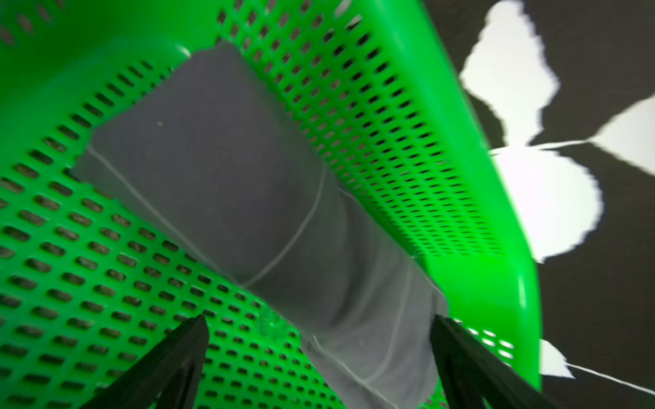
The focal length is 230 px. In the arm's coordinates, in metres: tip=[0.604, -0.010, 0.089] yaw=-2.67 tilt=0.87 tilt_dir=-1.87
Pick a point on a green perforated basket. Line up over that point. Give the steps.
Green perforated basket: at (101, 286)
Going straight down, the gripper lands at: (255, 294)
Error right in the image: about -0.073 m
Error up in the image: about 0.016 m
Image right, in the arm's axes = (cos(yaw), sin(yaw)) = (cos(-2.67), sin(-2.67)) = (-0.891, -0.454)
Image up, in the arm's axes = (-sin(yaw), cos(yaw)) = (0.454, -0.891)
Move = error right * image right + error up * image up = -0.073 * (-0.891, -0.454) + 0.016 * (0.454, -0.891) = (0.072, 0.019) m
Goal = tip + move = (0.604, -0.010) + (0.072, 0.019) = (0.676, 0.009) m
Distance to move = sqrt(0.072^2 + 0.019^2) = 0.074 m
Lined up before moving (within 0.02 m)? 0.074 >= 0.02, so no
